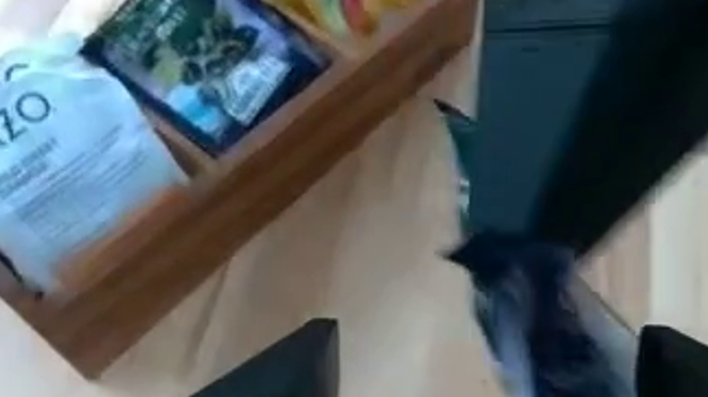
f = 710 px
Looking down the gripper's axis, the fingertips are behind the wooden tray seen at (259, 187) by 18.2 cm.
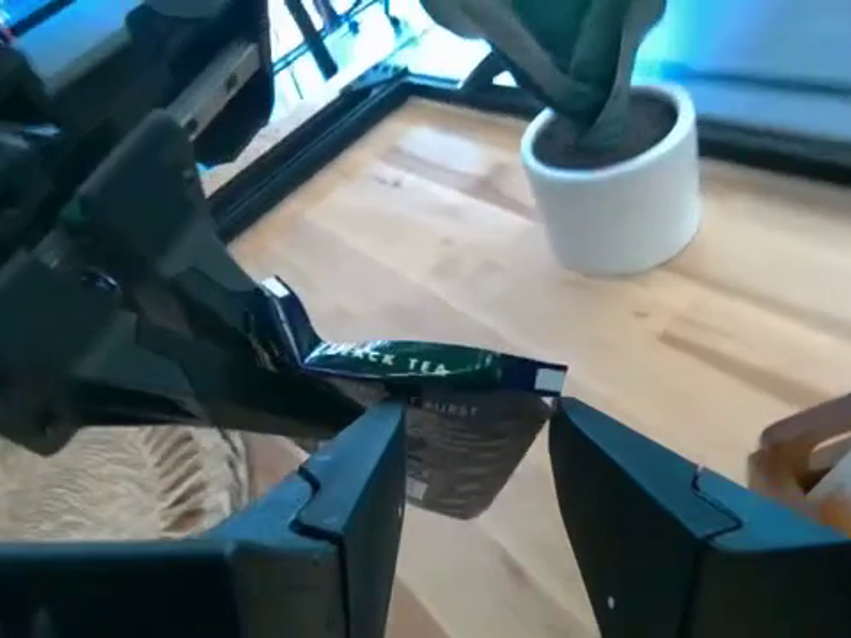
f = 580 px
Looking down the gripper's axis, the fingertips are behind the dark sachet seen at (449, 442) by 0.8 cm.
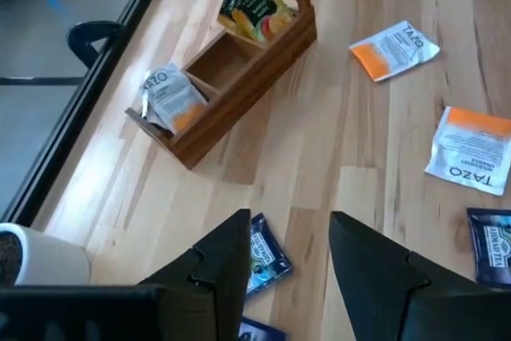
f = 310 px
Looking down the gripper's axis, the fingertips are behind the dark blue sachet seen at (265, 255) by 14.6 cm.
